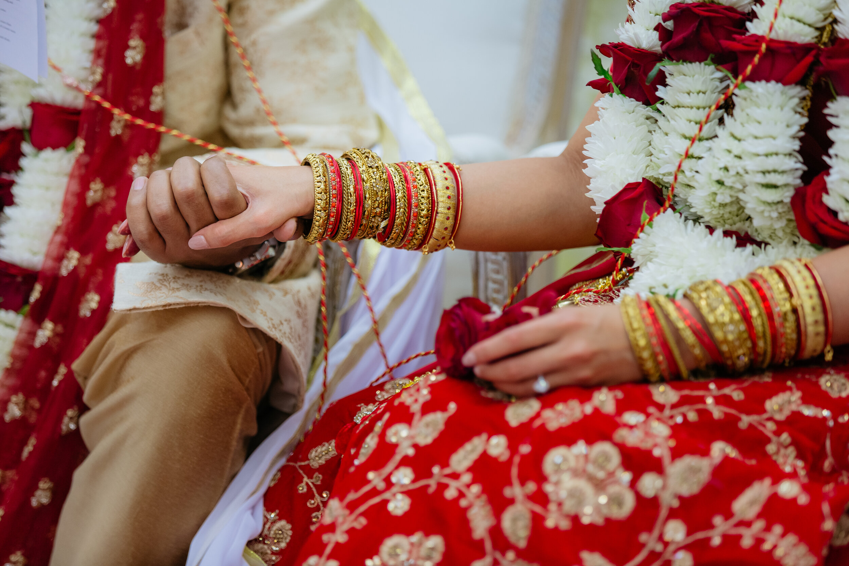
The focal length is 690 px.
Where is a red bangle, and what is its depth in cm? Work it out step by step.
Location: (771, 315)
Opposite edges: (758, 273), (784, 359)
Apparent size = √((784 - 758)² + (359 - 273)²) = 90 px
Actual size ≈ 6.0 cm
Distance from the camera = focal length · actual size / apparent size = 690 · 6.0 / 90 = 46.0 cm
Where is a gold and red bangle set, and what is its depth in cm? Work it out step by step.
Location: (734, 322)
Opposite edges: (630, 340), (830, 308)
Apparent size = √((830 - 630)² + (340 - 308)²) = 203 px
Actual size ≈ 13.7 cm
Distance from the camera = focal length · actual size / apparent size = 690 · 13.7 / 203 = 46.6 cm
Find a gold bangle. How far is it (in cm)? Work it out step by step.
Location: (806, 308)
Opposite edges: (795, 260), (817, 354)
Apparent size = √((817 - 795)² + (354 - 260)²) = 97 px
Actual size ≈ 6.5 cm
Distance from the camera = focal length · actual size / apparent size = 690 · 6.5 / 97 = 46.2 cm
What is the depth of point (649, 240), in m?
0.554
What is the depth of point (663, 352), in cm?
46.2
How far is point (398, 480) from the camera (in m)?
0.461
